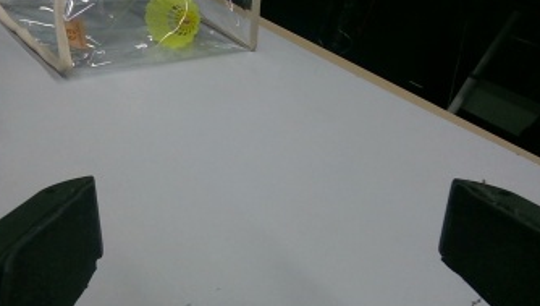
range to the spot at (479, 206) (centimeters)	8
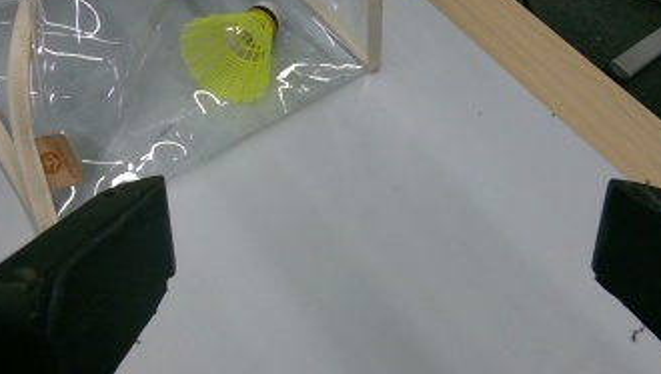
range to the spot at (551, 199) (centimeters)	30
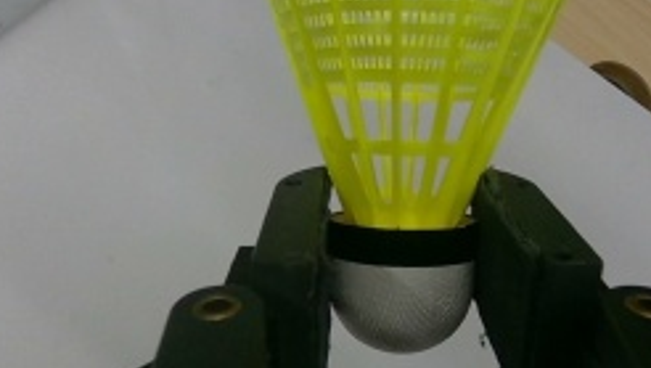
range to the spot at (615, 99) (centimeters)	31
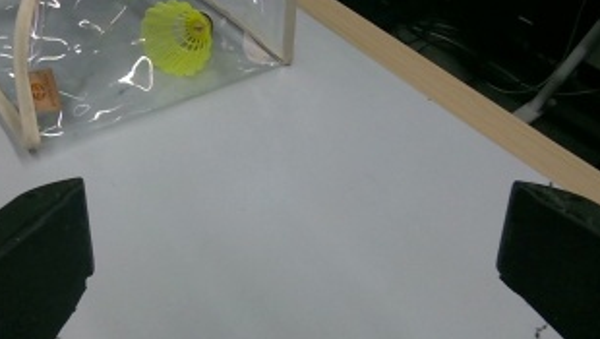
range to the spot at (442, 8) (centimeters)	194
